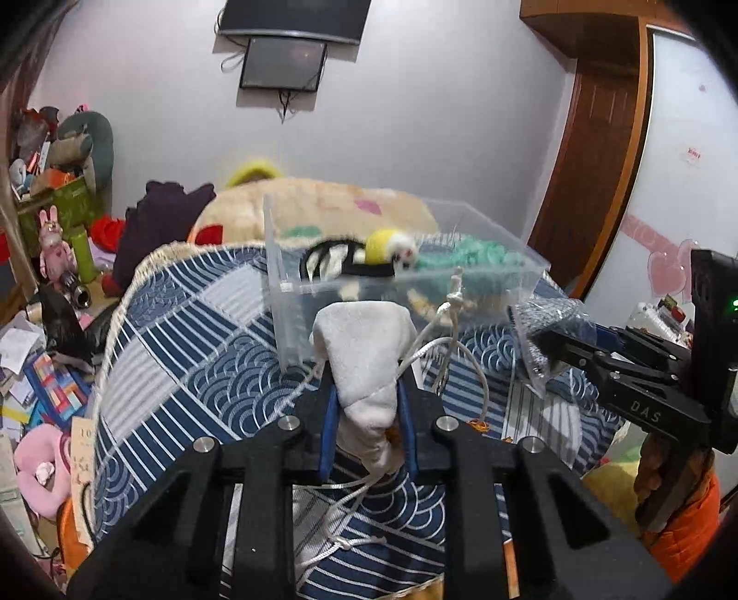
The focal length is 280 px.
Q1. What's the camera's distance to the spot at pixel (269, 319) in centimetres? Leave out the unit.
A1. 23.3

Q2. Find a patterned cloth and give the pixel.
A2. (185, 351)

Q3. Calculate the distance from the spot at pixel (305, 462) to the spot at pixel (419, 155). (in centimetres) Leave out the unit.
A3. 176.8

